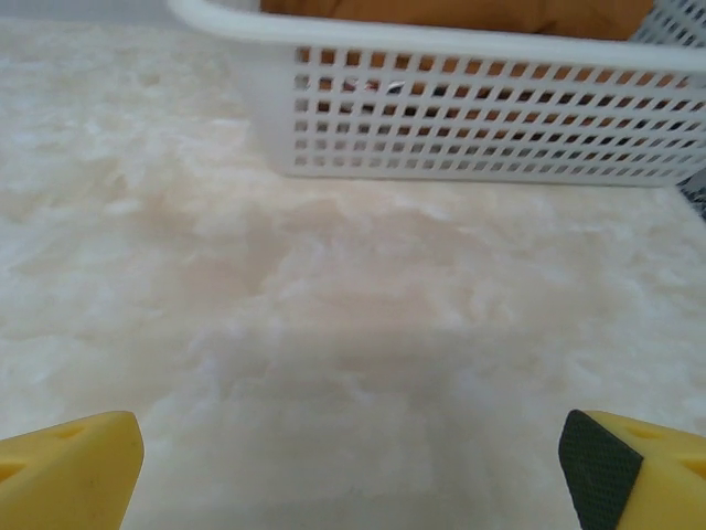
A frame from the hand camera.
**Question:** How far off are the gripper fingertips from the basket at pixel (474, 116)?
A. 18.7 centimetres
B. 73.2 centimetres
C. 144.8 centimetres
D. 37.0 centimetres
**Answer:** A

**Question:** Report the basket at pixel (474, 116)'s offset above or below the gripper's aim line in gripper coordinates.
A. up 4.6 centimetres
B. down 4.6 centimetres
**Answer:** A

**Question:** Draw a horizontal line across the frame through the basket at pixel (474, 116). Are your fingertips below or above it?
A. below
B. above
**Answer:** A

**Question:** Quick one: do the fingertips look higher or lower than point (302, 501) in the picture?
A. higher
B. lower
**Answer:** A

